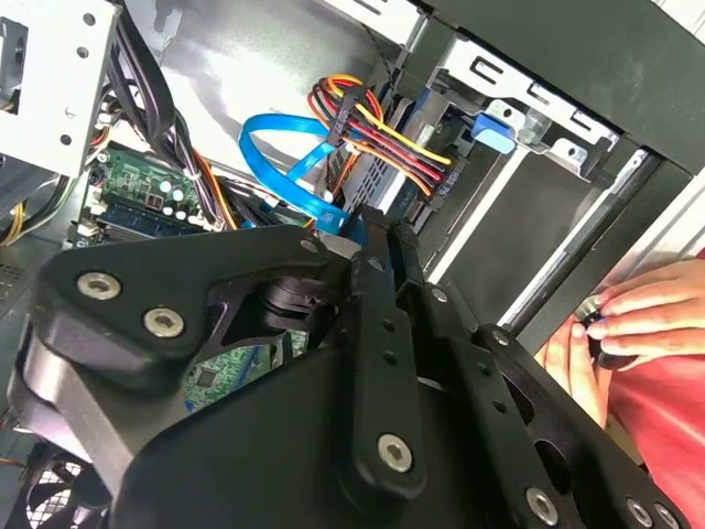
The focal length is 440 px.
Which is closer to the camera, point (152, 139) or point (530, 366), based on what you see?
point (530, 366)

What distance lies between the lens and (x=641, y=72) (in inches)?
6.01

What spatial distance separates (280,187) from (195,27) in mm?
186

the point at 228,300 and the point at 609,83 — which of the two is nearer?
the point at 228,300

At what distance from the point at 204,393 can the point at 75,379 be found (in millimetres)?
386

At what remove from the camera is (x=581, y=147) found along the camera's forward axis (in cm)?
18.1

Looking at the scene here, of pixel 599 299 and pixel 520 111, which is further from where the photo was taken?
pixel 599 299

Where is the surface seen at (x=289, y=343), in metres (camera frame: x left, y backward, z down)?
(0.049, -0.351, 0.065)

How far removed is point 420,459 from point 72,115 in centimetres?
15.4

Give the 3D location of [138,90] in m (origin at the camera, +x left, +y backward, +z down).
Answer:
(0.097, -0.199, -0.079)

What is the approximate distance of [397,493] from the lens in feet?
0.189

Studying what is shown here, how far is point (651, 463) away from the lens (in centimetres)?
58.8

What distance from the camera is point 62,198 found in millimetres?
303

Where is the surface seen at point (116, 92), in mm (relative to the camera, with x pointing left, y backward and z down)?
(107, -198, -78)

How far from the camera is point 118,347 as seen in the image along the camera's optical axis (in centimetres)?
6.3

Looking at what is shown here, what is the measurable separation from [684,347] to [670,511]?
396 mm

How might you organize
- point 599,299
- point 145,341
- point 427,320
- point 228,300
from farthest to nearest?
point 599,299 > point 427,320 > point 228,300 > point 145,341

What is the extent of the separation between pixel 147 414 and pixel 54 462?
14.25 inches

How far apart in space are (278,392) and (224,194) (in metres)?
0.215

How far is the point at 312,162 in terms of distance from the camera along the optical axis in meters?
0.261

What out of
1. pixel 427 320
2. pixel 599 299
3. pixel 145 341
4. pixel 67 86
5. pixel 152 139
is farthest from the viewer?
pixel 599 299

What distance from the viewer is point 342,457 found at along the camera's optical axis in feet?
0.205

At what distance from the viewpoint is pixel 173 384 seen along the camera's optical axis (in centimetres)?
6.9
